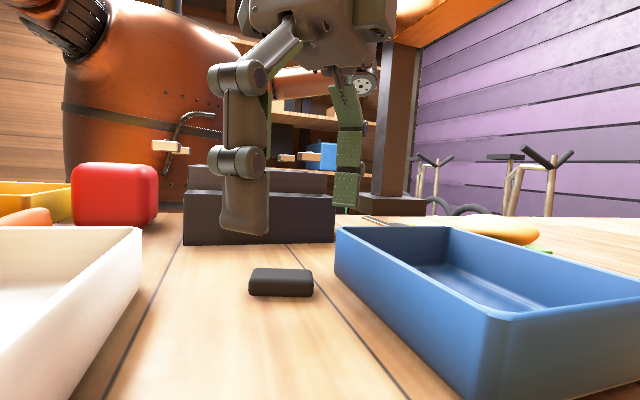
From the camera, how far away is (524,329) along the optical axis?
113mm

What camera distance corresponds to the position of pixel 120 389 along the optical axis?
0.122 meters

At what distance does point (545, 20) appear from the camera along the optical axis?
2565 mm

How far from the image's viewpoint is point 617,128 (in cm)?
208.0

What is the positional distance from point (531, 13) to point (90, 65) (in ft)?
11.394

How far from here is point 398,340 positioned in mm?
171

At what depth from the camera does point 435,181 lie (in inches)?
97.89

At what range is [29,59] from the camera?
3.558m

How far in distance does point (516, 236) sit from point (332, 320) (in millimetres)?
188

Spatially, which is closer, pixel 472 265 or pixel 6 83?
pixel 472 265

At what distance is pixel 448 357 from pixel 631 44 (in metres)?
3.020

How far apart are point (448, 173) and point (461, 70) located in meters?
1.198

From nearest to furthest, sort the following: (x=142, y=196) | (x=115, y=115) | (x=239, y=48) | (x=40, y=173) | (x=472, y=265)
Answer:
(x=472, y=265) < (x=142, y=196) < (x=115, y=115) < (x=239, y=48) < (x=40, y=173)

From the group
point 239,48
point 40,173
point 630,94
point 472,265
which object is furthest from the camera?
point 40,173

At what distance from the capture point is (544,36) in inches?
101.16

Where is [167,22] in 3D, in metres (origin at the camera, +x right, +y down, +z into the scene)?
(-0.311, -0.362, 0.604)

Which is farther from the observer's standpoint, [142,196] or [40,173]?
[40,173]

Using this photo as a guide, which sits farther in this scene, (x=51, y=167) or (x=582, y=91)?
(x=51, y=167)

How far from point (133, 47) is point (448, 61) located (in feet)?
12.792

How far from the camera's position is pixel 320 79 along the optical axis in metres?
0.890

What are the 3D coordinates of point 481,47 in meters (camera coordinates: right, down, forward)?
(1.739, -1.642, 3.192)

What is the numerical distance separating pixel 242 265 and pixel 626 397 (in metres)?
0.260

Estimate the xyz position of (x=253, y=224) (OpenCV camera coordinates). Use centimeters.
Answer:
(-3.4, 1.2, 15.0)
